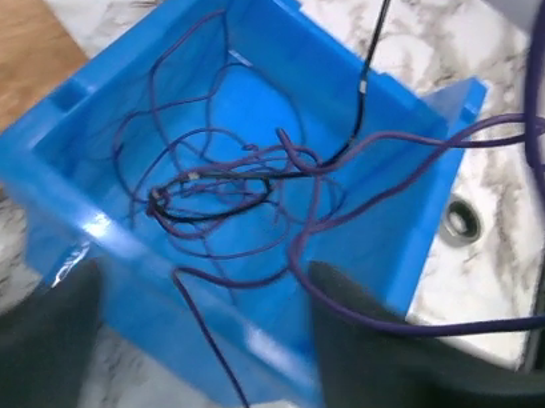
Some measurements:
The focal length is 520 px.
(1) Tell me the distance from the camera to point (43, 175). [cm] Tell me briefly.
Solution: Maybe 15.8 cm.
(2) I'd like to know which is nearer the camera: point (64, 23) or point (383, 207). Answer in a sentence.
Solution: The closer one is point (383, 207).
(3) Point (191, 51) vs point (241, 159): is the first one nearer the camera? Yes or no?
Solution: yes
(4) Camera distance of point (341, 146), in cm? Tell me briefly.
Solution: 37.7 cm.
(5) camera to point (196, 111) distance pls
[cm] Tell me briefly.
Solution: Maybe 33.4 cm.
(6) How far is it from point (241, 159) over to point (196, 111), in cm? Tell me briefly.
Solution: ~4.7 cm
